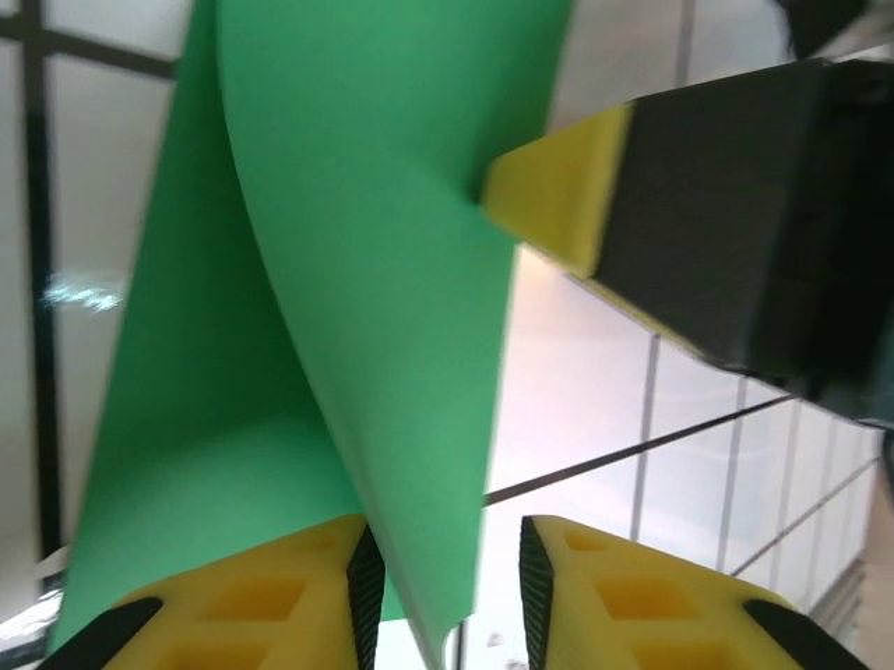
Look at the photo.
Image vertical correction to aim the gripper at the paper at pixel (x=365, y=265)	Up.
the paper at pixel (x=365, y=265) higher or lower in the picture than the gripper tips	Higher.
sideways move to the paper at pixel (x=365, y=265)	Left 2.0 centimetres.
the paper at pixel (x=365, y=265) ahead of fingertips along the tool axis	5.2 centimetres.
